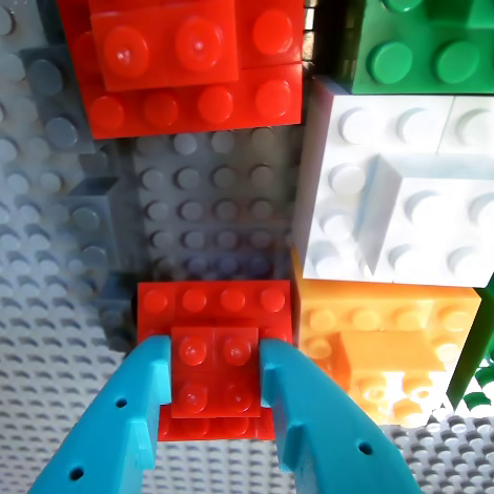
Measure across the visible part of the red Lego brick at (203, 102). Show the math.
Actual span ≈ 2.9 cm
Edge pixels: (88, 114), (301, 93)
Apparent span = √((301 - 88)² + (114 - 93)²) = 214 px
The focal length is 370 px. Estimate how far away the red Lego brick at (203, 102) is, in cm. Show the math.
Depth = focal length · actual span / apparent span = 370 · 2.9 / 214 = 5.0 cm
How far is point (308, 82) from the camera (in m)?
0.065
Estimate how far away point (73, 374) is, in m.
0.117
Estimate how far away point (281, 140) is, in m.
0.071
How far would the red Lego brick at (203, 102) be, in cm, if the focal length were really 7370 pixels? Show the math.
Depth = focal length · actual span / apparent span = 7370 · 2.9 / 214 = 99.9 cm
